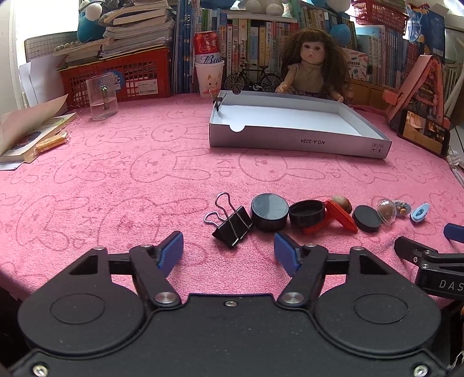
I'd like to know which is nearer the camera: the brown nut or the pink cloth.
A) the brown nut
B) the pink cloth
A
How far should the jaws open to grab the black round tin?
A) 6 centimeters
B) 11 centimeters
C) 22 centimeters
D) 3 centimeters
D
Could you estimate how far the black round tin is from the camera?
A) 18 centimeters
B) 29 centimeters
A
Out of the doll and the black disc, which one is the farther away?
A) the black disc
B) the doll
B
